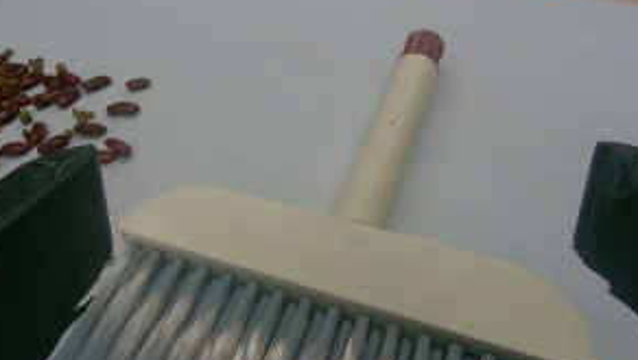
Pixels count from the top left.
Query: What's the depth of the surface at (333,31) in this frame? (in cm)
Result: 30.4 cm.
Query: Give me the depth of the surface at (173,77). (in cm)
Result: 27.2 cm.
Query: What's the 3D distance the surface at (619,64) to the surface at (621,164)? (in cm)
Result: 24.7 cm.
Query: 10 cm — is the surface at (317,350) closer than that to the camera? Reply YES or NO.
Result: NO.
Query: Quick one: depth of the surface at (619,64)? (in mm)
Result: 272 mm.
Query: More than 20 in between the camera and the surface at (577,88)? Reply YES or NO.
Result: NO.
